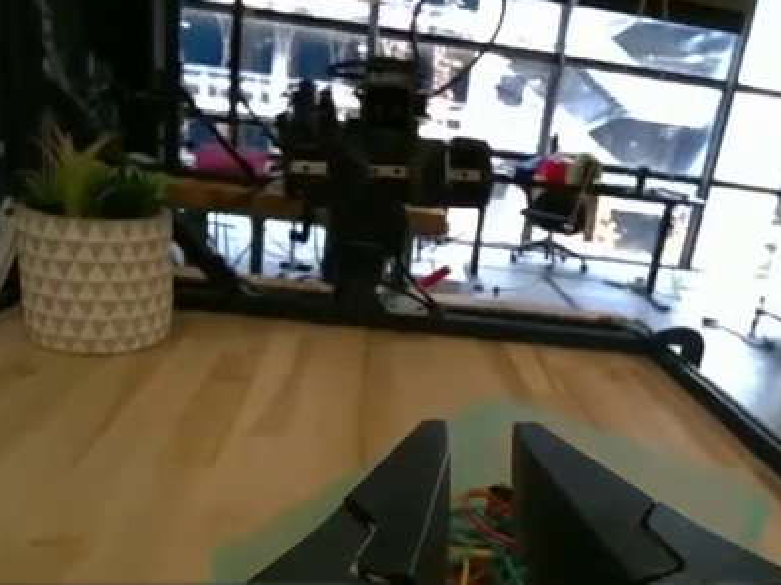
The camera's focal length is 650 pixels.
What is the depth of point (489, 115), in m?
4.52
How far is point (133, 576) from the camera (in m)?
0.33
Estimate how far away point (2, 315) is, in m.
0.65
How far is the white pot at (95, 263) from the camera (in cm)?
58.1
